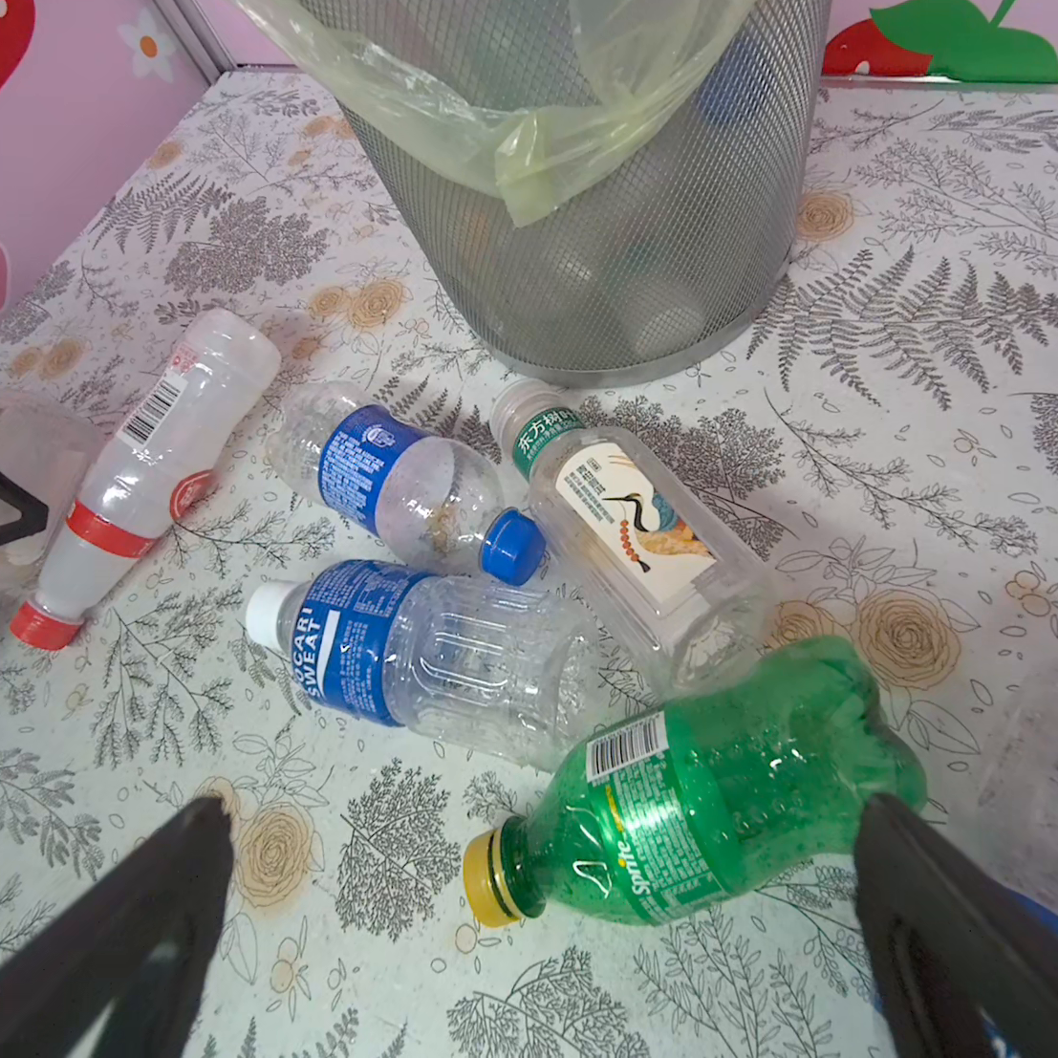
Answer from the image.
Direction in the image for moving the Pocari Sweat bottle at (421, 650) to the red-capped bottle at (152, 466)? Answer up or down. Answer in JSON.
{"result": "up"}
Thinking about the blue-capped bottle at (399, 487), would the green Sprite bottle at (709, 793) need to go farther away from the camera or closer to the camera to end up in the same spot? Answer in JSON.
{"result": "farther"}
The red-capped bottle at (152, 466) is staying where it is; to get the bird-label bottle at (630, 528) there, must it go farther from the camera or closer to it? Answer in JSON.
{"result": "farther"}
